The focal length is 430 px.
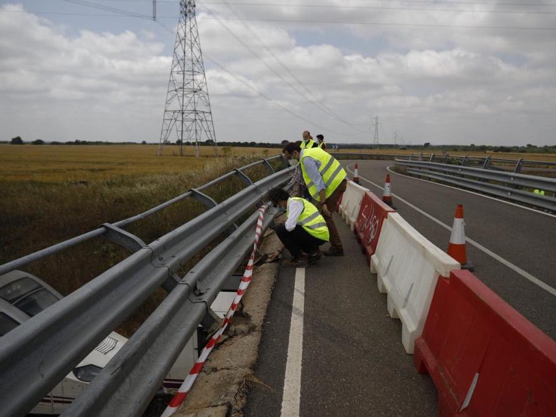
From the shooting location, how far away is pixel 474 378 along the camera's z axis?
8.27 feet

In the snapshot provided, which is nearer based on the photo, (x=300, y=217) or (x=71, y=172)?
(x=300, y=217)

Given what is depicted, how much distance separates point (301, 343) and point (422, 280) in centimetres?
127

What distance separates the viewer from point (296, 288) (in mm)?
5764

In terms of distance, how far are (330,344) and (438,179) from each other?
1881 centimetres

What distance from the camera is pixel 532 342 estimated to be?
6.64 ft

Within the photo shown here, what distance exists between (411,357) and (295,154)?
3.91 m

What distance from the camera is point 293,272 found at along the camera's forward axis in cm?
652

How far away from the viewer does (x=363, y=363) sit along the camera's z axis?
3.71 m

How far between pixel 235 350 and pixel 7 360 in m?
2.47

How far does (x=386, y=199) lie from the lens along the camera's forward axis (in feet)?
35.2

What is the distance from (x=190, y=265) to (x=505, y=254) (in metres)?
5.87

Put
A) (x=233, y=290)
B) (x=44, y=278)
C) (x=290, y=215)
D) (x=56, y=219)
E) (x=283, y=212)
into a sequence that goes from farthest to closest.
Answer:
(x=56, y=219) > (x=44, y=278) > (x=283, y=212) > (x=233, y=290) > (x=290, y=215)

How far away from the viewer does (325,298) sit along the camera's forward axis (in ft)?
17.4

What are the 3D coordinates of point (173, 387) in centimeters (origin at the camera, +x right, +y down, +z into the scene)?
(-167, 289, 705)

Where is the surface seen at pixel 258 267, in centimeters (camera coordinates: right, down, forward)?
(-30, 94, 687)

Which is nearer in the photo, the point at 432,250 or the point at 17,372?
the point at 17,372

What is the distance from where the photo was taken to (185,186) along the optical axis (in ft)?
52.7

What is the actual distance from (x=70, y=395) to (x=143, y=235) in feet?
22.3

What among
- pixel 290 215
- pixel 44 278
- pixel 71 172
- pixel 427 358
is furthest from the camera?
pixel 71 172

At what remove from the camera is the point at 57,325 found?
217cm

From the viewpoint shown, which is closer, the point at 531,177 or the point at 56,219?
the point at 531,177

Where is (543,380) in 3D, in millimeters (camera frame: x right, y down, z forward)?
(1188, 770, 1895)
